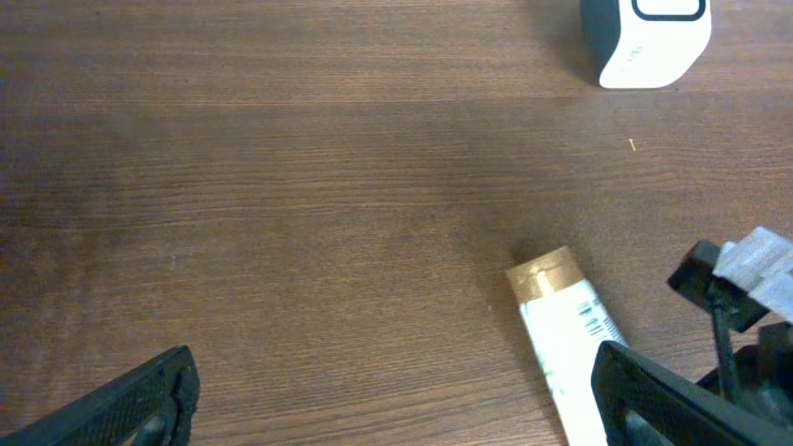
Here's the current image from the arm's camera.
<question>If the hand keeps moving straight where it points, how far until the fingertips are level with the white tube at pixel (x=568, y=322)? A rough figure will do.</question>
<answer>0.14 m</answer>
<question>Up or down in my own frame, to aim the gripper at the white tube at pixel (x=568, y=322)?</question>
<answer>Down</answer>
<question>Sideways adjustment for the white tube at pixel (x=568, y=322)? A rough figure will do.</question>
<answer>Right 0.12 m</answer>
